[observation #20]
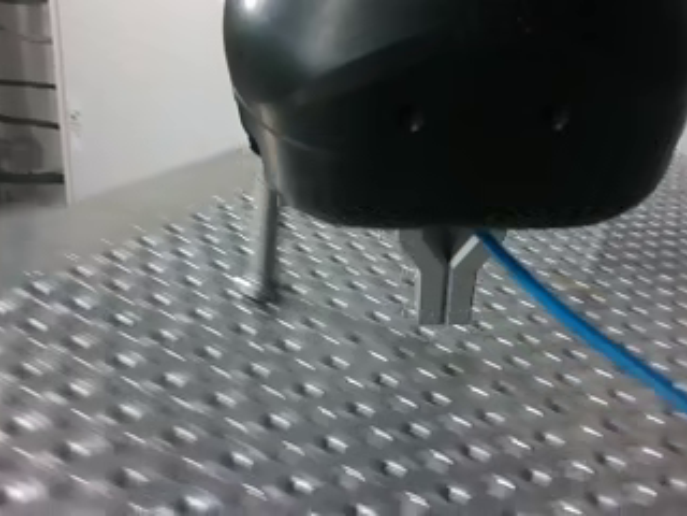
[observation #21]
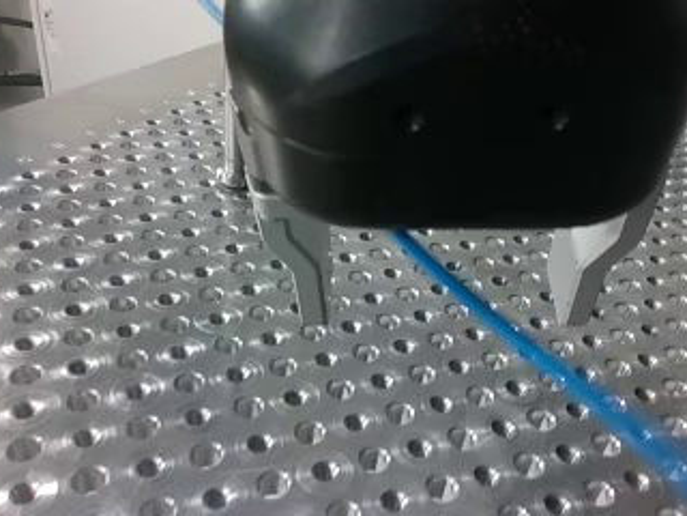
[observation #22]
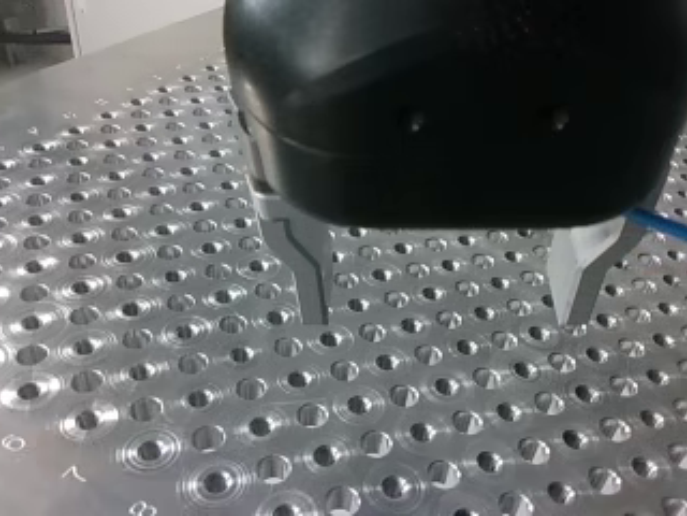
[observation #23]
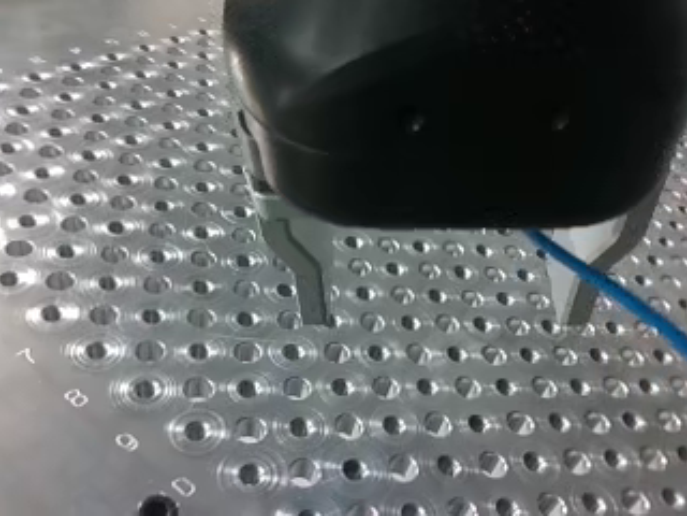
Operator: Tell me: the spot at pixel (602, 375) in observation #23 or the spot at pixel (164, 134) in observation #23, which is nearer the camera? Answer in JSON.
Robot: {"estimate": "spot at pixel (602, 375) in observation #23"}
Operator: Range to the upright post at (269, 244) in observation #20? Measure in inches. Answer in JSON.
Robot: {"estimate_in": 10.5}
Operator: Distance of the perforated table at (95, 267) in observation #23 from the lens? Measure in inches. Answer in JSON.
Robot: {"estimate_in": 8.7}
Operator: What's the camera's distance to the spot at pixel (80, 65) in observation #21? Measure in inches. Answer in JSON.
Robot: {"estimate_in": 61.7}
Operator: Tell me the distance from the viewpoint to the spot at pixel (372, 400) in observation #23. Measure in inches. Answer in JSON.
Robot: {"estimate_in": 7.9}
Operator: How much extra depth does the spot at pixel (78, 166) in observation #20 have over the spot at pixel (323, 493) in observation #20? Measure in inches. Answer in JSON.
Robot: {"estimate_in": 57.3}
